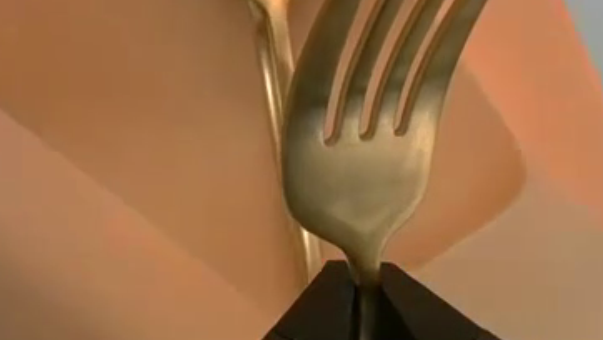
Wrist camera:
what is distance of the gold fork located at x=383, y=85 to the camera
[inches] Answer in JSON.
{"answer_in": 3.7}

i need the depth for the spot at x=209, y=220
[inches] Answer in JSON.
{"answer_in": 6.8}

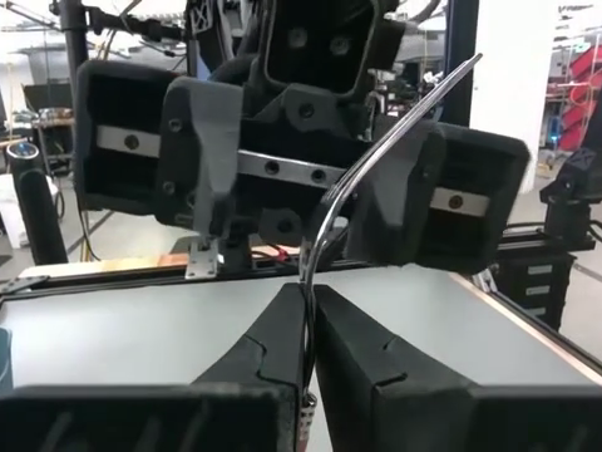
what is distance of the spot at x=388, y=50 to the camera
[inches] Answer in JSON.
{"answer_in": 7.1}

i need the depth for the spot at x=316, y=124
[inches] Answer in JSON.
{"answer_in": 6.9}

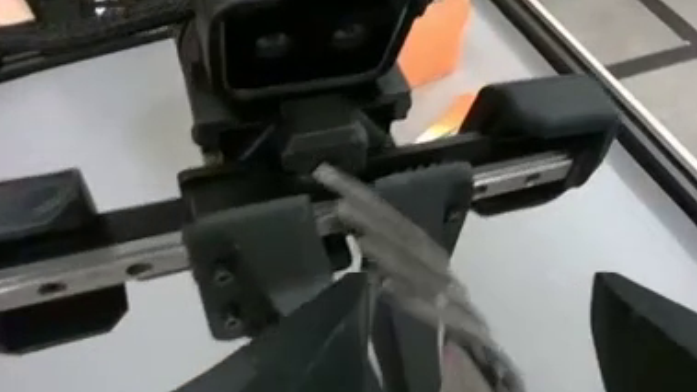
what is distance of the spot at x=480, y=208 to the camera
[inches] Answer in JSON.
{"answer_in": 7.7}

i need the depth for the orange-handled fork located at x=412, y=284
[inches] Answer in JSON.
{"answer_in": 6.0}

